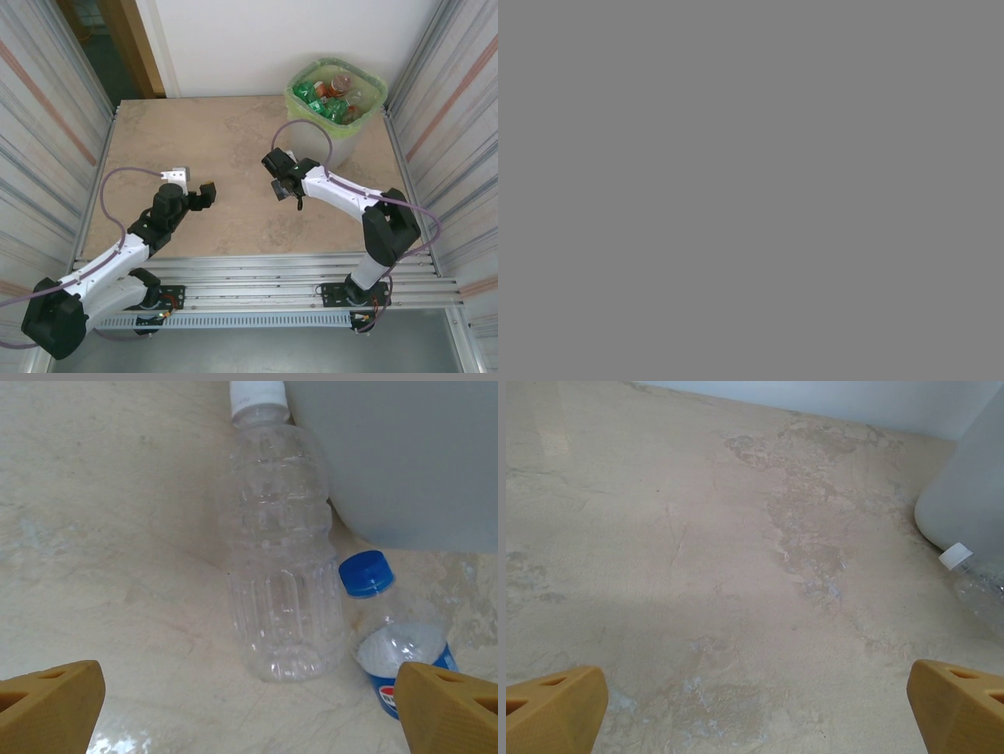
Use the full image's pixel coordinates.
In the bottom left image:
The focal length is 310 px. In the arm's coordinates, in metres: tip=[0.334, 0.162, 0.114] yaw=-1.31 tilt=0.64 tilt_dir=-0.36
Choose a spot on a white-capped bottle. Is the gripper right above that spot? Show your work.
White-capped bottle: at (284, 575)
Spot straight below the gripper: (185, 627)
Gap right in the image ≈ 0.038 m
Gap up in the image ≈ 0.031 m
Image right, in the arm's axes = (cos(yaw), sin(yaw)) = (cos(-1.31), sin(-1.31)) = (0.258, -0.966)
Image up, in the arm's axes = (-sin(yaw), cos(yaw)) = (0.966, 0.258)
Move = gap right * image right + gap up * image up = 0.038 * (0.258, -0.966) + 0.031 * (0.966, 0.258) = (0.040, -0.029) m
Target = tip + move = (0.334, 0.162) + (0.040, -0.029) = (0.374, 0.133) m
Distance to move = sqrt(0.040^2 + (-0.029)^2) = 0.049 m
Lined up (within 0.02 m)? 0.049 >= 0.02, so no
